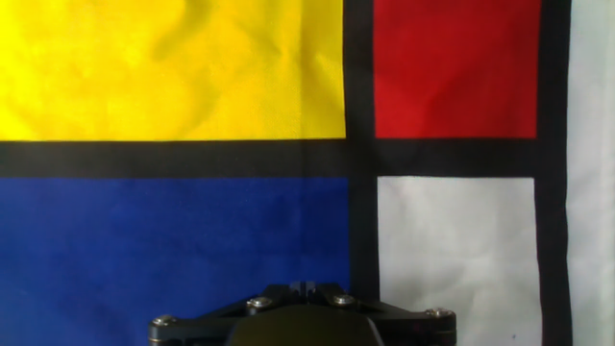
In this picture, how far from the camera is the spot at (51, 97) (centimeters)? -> 30.6 cm
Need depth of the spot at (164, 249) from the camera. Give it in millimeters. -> 308 mm
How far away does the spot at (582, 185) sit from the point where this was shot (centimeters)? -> 28.7 cm
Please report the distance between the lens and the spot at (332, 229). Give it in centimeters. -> 30.0 cm
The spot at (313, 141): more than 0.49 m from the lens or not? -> no
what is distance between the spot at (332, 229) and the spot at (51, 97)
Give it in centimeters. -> 21.8 cm
